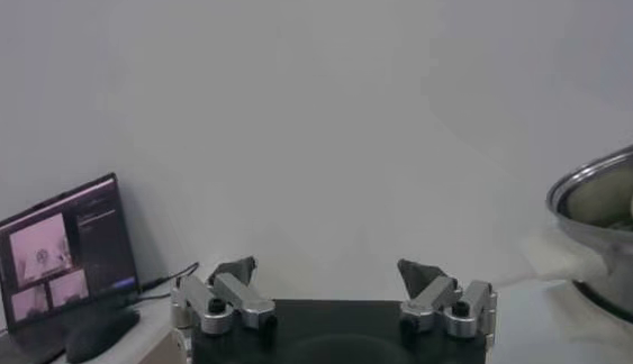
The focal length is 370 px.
Q1. Can you see whether the spot at (33, 251) or the spot at (397, 120) is farther from the camera? Answer in a sentence.
A1. The spot at (33, 251) is deeper.

Q2. Judging from the image, how far is the spot at (91, 284) from the spot at (165, 0)? Tell me briefly.
A2. roughly 58.1 centimeters

Q3. I'd like the distance from the camera to the spot at (191, 243). Tell me briefly.
A3. Somewhere near 75.7 centimeters.

Q4. What depth would a depth sensor at the camera report for the spot at (165, 0)? Tell me briefly.
A4. Roughly 69.4 centimeters from the viewpoint.

Q5. In this picture, how far from the camera is the spot at (197, 137)? Tell me briefly.
A5. Somewhere near 72.2 centimeters.

Q6. Is the spot at (111, 175) more than 40 centimeters from where the picture was taken? Write 1 for yes and 0 for no.
A6. 1

Q7. Camera-to-spot at (91, 284) range? Tell me briefly.
A7. About 74.2 centimeters from the camera.

